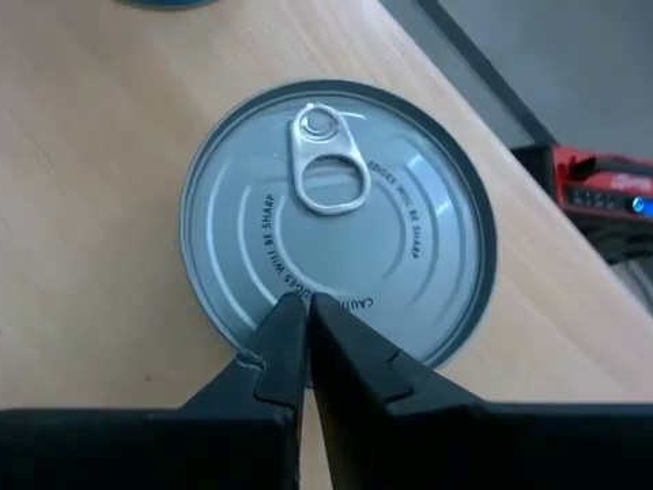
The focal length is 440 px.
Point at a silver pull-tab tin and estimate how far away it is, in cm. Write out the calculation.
Pixel: (323, 140)
Opposite edges: (307, 105), (343, 212)
Span in the image = sqrt((343 - 307)^2 + (212 - 105)^2) = 113 px
Physical span: about 3.3 cm
Distance = focal length * physical span / span in the image = 440 * 3.3 / 113 = 12.8 cm
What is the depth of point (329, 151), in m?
0.128
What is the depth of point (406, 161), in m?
0.129
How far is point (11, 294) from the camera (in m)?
0.125
